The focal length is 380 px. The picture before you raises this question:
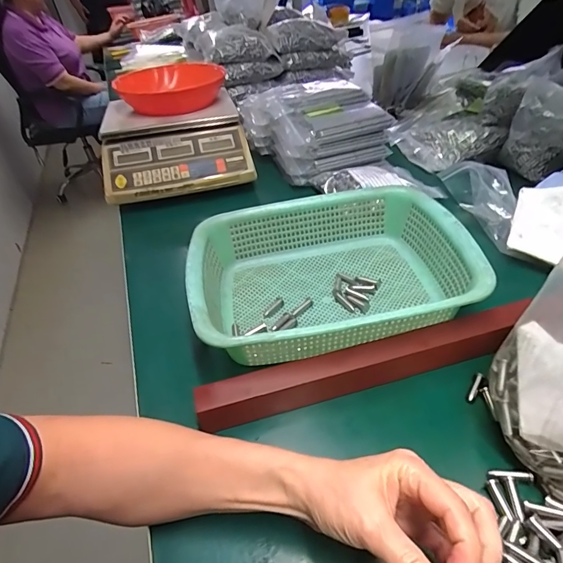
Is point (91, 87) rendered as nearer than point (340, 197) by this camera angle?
No

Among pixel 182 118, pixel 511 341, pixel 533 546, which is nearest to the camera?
pixel 533 546

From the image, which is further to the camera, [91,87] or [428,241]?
[91,87]

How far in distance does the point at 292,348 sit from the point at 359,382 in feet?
0.233

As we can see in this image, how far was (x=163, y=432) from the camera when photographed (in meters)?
0.297

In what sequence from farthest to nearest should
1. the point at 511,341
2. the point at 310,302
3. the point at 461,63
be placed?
the point at 461,63, the point at 310,302, the point at 511,341

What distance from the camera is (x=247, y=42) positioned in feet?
2.897

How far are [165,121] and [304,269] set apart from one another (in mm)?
395

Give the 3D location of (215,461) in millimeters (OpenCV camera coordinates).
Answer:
(-47, 129, 275)

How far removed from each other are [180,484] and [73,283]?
1802 mm

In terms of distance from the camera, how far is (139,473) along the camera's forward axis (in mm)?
276

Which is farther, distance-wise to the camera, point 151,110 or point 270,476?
point 151,110

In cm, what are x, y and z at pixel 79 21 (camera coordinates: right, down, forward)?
(-119.9, -153.8, 227.3)

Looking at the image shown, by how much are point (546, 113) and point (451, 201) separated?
7.75 inches

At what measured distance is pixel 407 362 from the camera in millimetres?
361

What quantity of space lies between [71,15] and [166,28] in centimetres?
98.3

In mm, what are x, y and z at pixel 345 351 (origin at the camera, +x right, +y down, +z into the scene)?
(61, 67, 367)

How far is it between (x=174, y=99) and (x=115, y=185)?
0.626ft

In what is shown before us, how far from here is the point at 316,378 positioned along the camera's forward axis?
34.5cm

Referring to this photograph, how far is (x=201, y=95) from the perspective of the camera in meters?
0.686

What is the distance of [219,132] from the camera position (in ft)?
2.251

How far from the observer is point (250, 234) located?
0.501 meters

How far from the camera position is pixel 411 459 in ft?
0.779
